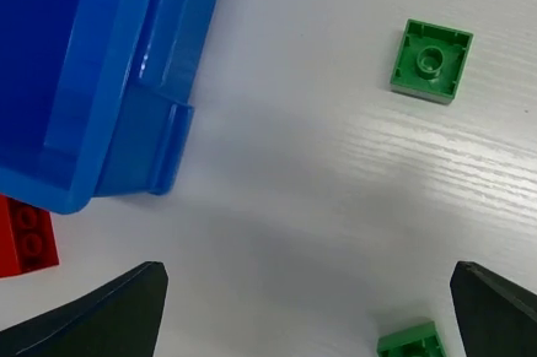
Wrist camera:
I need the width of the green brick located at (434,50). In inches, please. roughly 1.2 in
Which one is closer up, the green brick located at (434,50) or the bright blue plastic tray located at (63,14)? the green brick
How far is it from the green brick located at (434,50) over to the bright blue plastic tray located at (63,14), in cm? roughly 21.3 cm
